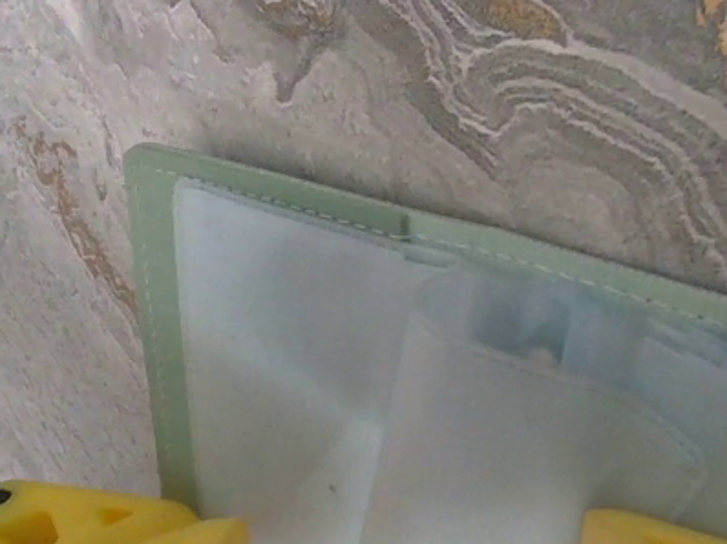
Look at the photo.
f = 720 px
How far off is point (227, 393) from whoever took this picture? about 14.0 centimetres
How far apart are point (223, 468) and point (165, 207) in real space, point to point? about 5.4 centimetres
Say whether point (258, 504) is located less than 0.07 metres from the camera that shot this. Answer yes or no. no
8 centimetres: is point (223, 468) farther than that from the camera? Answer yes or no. yes
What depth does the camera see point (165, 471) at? about 16.0 centimetres
